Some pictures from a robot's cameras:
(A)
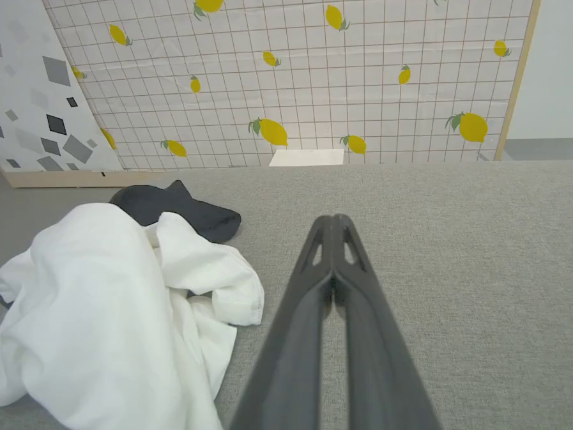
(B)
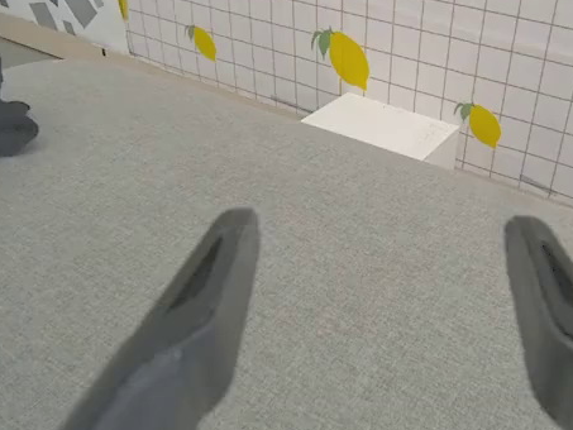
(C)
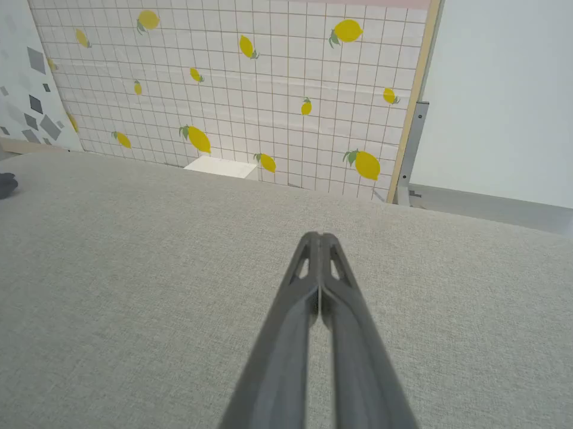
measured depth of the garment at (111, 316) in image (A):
0.19 m
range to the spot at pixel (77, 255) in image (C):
0.32 m
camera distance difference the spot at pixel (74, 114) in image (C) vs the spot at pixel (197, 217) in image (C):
0.79 m
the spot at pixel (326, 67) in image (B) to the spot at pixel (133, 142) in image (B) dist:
0.66 m
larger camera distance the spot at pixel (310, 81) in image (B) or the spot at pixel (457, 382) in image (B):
the spot at pixel (310, 81) in image (B)
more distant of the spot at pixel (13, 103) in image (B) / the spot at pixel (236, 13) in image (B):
the spot at pixel (236, 13) in image (B)
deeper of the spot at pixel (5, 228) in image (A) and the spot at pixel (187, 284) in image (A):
the spot at pixel (5, 228) in image (A)
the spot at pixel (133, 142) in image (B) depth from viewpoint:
0.48 m
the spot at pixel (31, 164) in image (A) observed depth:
1.24 m
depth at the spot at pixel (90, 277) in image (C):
0.30 m
